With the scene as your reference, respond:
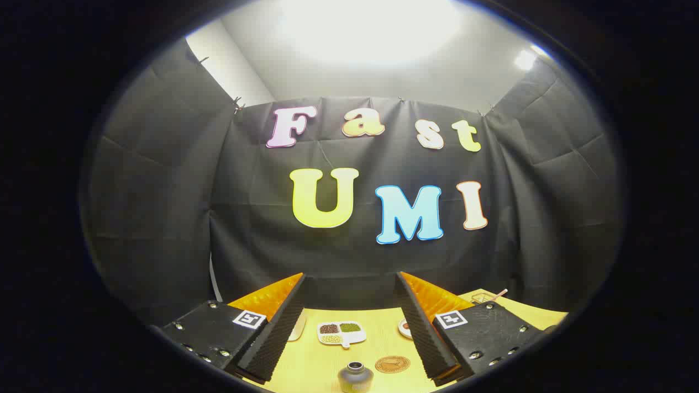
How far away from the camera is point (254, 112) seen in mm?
925

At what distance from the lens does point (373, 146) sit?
852mm

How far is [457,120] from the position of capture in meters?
0.946

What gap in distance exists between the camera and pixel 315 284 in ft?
2.197

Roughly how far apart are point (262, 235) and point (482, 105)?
176.1 centimetres

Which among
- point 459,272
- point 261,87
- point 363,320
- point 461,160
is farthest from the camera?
point 261,87

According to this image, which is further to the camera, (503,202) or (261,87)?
(261,87)

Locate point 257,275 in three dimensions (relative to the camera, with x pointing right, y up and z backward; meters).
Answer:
(-0.422, -0.402, -0.671)

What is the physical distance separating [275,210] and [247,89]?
1.595m

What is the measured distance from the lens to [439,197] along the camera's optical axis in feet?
2.584

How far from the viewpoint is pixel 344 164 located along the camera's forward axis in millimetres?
820

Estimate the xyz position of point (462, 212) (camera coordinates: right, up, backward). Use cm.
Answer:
(55.6, -8.7, -76.9)

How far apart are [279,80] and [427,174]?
1950mm

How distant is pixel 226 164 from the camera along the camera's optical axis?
2.648 ft

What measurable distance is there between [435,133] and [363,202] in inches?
25.17

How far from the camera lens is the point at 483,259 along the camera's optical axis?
0.703 metres

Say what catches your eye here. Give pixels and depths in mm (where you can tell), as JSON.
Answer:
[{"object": "small pale dish", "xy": [298, 328]}, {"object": "dark bottle", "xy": [355, 378]}, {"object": "cup", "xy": [405, 328]}, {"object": "round brown coaster", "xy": [392, 364]}, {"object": "pale wooden counter", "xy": [376, 343]}, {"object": "white divided tray", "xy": [341, 333], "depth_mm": 401}]

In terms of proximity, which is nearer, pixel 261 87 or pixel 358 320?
pixel 358 320
